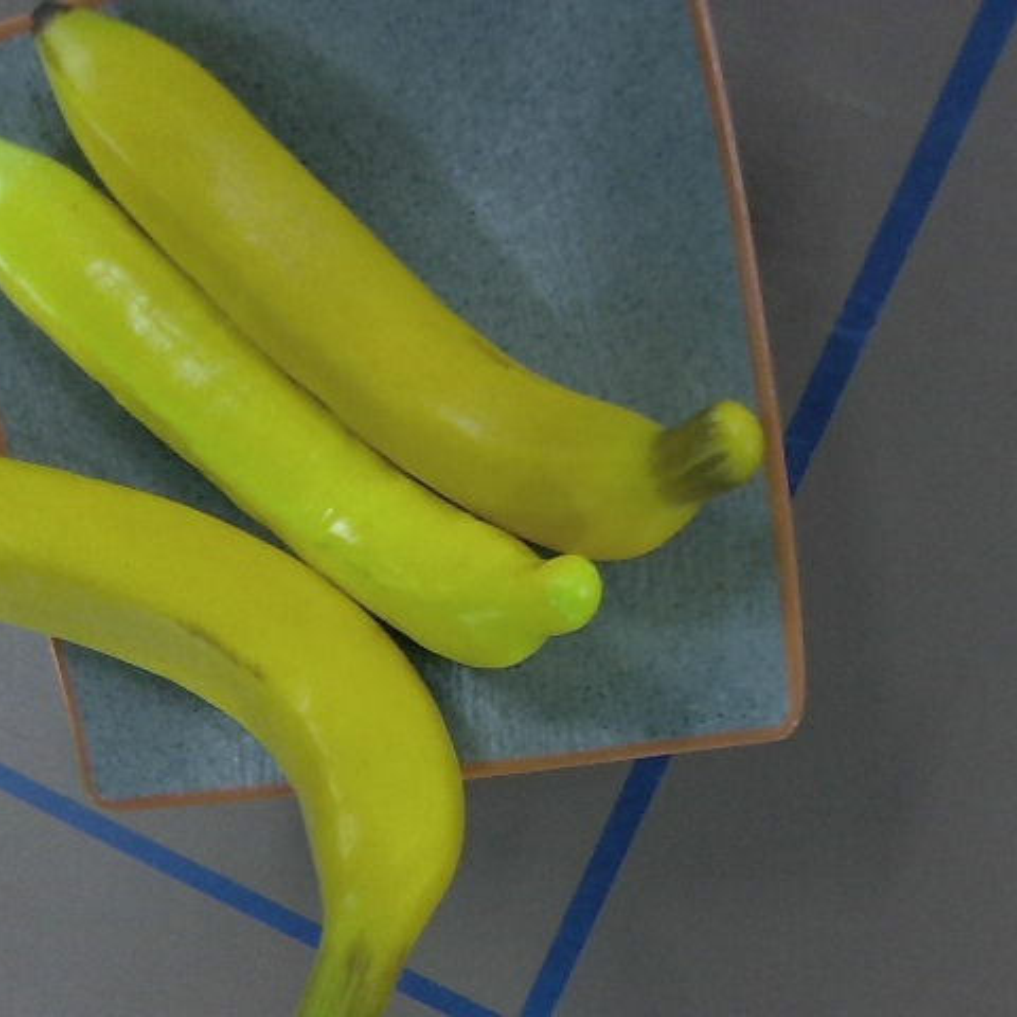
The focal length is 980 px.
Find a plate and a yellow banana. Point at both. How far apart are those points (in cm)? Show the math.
Plate: at (532, 149), depth ≈ 23.9 cm
Yellow banana: at (104, 566), depth ≈ 23.6 cm
Difference across the image ≈ 14.4 cm
Depth difference = 23.9 - 23.6 = 0.3 cm
Total distance = sqrt(difference across the image^2 + depth difference^2) = sqrt(14.4^2 + 0.3^2) = 14.4 cm
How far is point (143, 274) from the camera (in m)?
0.237
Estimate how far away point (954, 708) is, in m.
0.297
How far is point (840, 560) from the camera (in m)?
0.294
